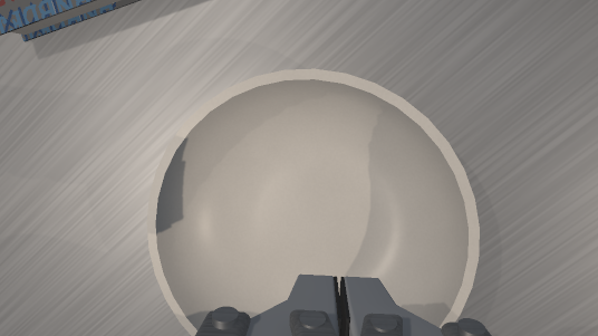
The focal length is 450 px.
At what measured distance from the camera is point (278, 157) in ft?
0.510

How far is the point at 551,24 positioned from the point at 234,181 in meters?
0.115

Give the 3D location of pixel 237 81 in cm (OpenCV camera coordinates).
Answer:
(-2.2, -3.1, 15.8)

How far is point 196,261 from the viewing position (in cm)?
15.6

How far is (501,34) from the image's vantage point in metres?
0.142

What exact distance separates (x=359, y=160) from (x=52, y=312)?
0.461ft

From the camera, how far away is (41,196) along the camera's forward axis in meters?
0.177

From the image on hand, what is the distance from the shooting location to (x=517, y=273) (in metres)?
0.153

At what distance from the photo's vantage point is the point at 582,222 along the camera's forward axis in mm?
147

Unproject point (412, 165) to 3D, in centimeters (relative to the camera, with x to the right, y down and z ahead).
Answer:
(3.6, -0.1, 14.2)

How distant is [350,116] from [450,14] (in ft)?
0.152

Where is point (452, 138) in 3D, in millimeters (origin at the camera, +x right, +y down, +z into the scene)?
(51, -10, 149)

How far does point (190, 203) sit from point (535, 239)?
4.60 inches

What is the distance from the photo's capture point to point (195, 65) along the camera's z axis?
0.522 ft

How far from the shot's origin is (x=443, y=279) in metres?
0.139

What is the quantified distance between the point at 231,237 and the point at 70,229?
0.224 ft

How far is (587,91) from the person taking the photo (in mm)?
141
